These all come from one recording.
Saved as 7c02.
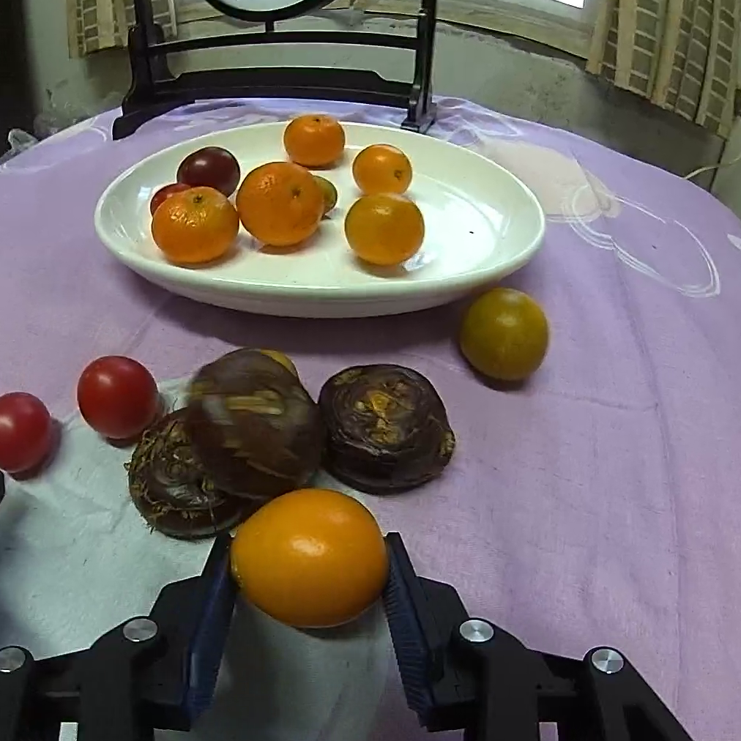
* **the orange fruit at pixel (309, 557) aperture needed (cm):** 3.8
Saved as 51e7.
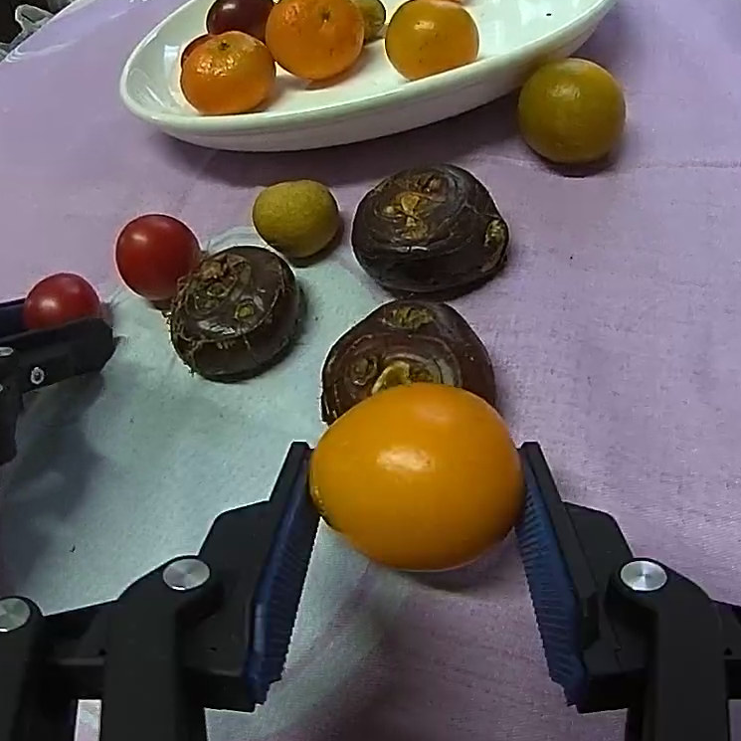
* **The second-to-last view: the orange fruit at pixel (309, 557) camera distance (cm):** 10.1
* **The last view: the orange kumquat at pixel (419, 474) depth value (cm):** 10.0
